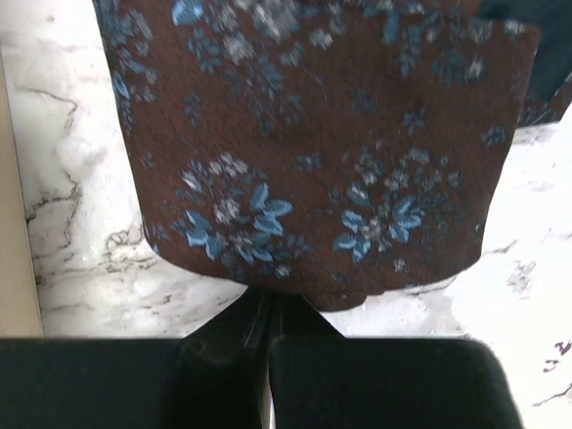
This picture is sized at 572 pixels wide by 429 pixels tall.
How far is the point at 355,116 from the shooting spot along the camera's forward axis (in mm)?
80

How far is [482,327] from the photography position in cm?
17.6

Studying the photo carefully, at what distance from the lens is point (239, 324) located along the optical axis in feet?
0.29

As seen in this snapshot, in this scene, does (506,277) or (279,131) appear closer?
(279,131)

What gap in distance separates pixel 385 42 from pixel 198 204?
53 millimetres

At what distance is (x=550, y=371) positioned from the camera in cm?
19.1

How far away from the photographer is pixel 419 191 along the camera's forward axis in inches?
3.49

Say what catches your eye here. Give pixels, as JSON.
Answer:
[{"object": "brown tie", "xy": [311, 133]}]

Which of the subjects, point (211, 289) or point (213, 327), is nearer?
point (213, 327)

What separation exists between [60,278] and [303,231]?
10.3 centimetres

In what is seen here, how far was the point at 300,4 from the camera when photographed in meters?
0.07

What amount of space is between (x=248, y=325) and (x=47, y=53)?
0.11 meters

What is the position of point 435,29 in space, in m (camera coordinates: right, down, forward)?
(0.029, -0.035, 0.073)

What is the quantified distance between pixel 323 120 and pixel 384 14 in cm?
2.2

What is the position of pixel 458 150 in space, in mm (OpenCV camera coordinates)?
(39, -15, 86)

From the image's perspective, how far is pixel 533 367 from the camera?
18.8 cm

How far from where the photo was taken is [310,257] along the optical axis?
0.09 metres

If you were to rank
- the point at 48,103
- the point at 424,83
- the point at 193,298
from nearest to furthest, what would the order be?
the point at 424,83 → the point at 48,103 → the point at 193,298
